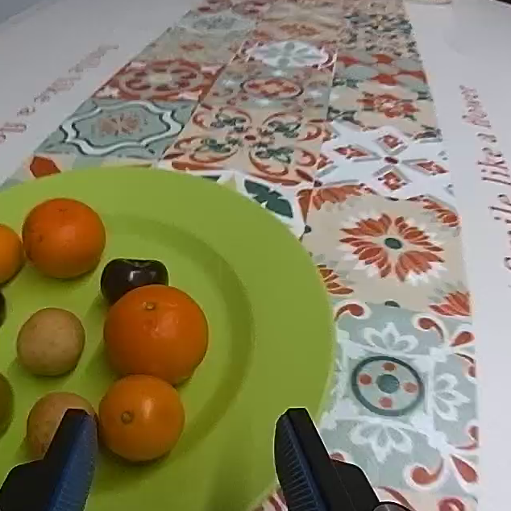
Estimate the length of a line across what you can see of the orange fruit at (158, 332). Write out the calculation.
True size ≈ 3.9 cm
Edges: (104, 322), (207, 342)
Size in the image = √((207 − 104)² + (342 − 322)²) = 105 px
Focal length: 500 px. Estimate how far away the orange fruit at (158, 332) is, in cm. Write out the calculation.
Depth = focal length × true size / size in the image = 500 × 3.9 / 105 = 18.6 cm
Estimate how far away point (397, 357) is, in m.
0.202
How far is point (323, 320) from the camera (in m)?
0.192
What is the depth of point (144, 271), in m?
0.209
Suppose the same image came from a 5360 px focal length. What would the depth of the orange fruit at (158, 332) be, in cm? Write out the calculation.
Depth = focal length × true size / size in the image = 5360 × 3.9 / 105 = 199.1 cm
